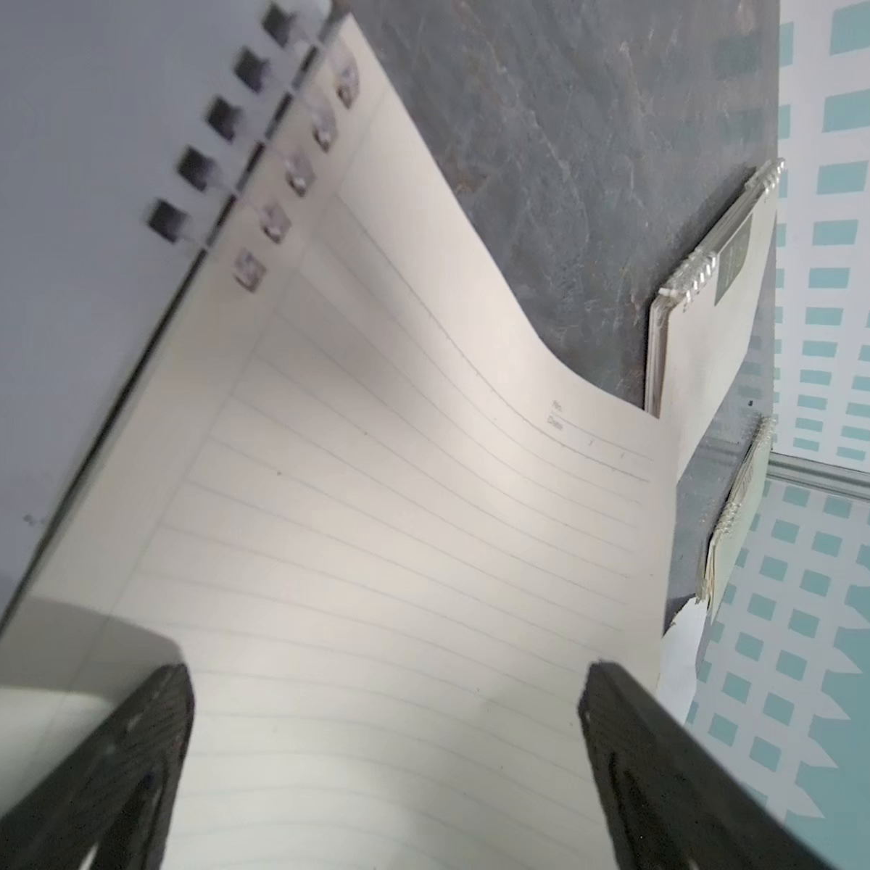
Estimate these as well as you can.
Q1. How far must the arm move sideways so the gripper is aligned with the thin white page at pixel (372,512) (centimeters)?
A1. left 0.1 cm

